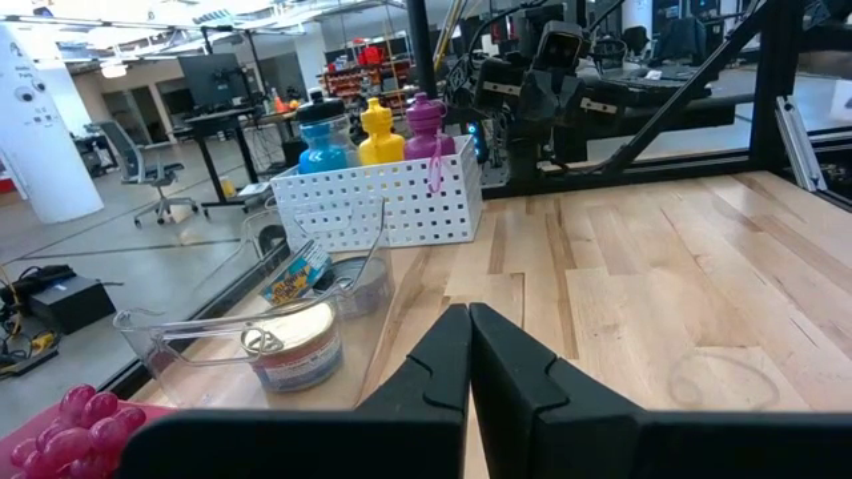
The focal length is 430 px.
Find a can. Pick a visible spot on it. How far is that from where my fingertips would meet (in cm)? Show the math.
Where the fingertips would meet: pixel (469, 318), depth ≈ 11.0 cm
Can: pixel (297, 346), depth ≈ 34.9 cm
Ahead = object depth - fingertip depth = 34.9 - 11.0 = 23.9 cm
Right of the fingertips ≈ -11.8 cm
Down from the fingertips ≈ 6.5 cm
Distance = sqrt(ahead^2 + right^2 + down^2) = sqrt(23.9^2 + (-11.8)^2 + 6.5^2) = 27.4 cm
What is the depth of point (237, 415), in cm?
3.5
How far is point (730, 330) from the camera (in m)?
0.340
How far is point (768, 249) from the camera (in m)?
0.442
